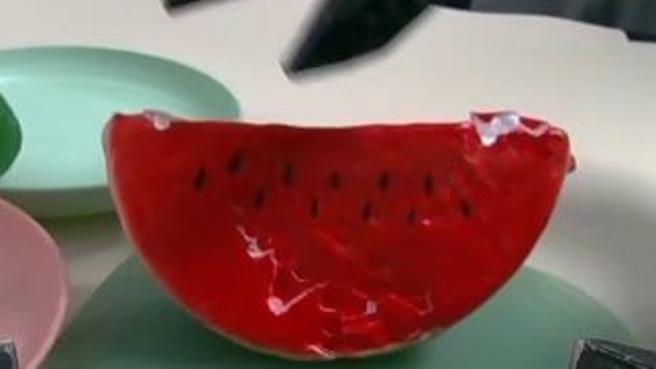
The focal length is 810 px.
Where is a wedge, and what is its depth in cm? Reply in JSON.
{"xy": [335, 235], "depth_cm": 27.4}
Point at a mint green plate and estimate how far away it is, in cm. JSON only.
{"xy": [104, 90], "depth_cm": 49.9}
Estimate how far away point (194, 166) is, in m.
0.27
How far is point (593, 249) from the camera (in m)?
0.37
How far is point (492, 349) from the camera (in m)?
0.30
